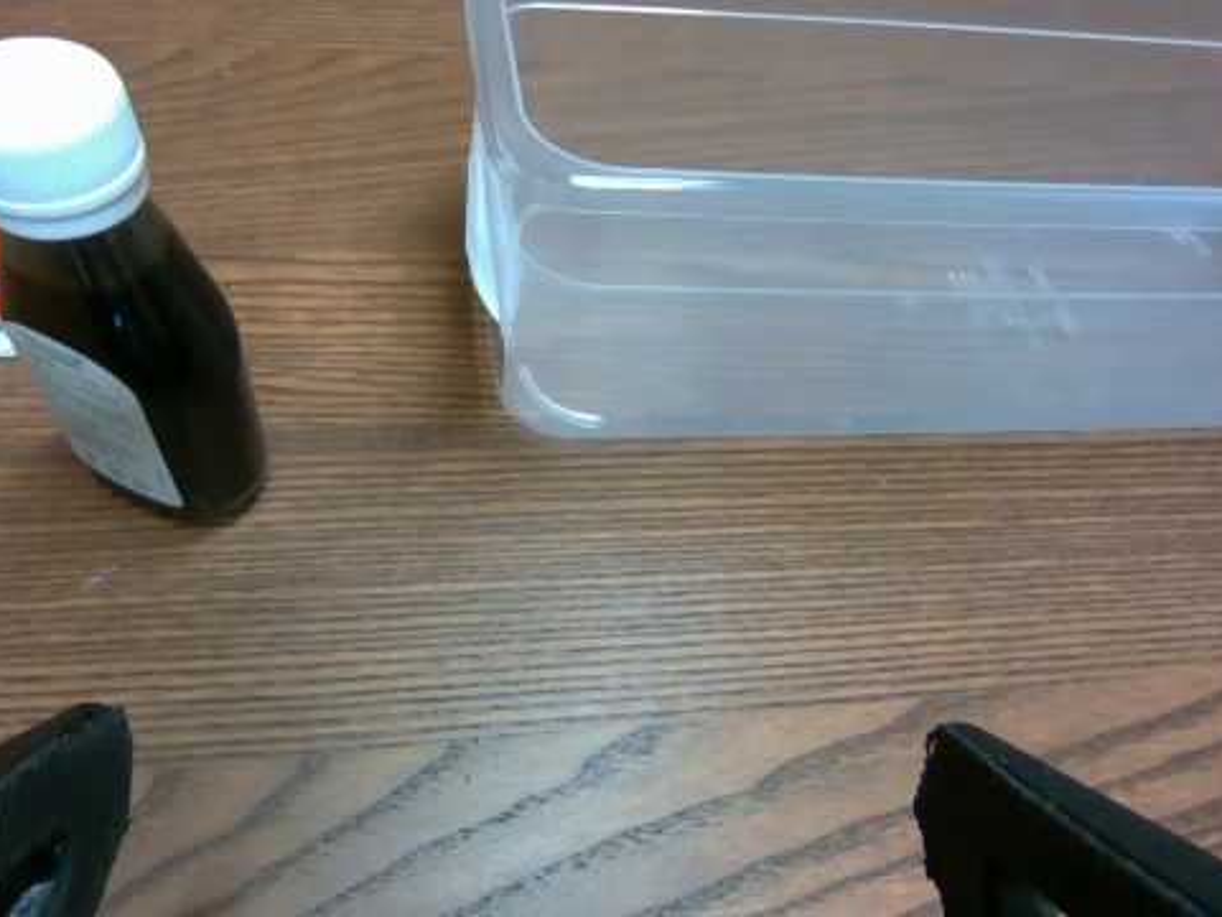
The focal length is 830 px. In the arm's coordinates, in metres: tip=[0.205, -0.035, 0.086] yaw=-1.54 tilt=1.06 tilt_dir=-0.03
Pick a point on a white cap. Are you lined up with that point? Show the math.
White cap: at (29, 100)
Where the gripper would land if lowered straight down: (463, 877)
Offset right in the picture ~ -0.080 m
Offset up in the picture ~ 0.095 m
Picture right, in the arm's axes = (cos(yaw), sin(yaw)) = (cos(-1.54), sin(-1.54)) = (0.031, -1.000)
Picture up, in the arm's axes = (-sin(yaw), cos(yaw)) = (1.000, 0.031)
Move = offset right * picture right + offset up * picture up = -0.080 * (0.031, -1.000) + 0.095 * (1.000, 0.031) = (0.093, 0.083) m
New position = tip + move = (0.205, -0.035) + (0.093, 0.083) = (0.298, 0.048) m
Distance to move = sqrt(0.093**2 + 0.083**2) = 0.125 m
Lined up (within 0.02 m)? 0.125 >= 0.02, so no
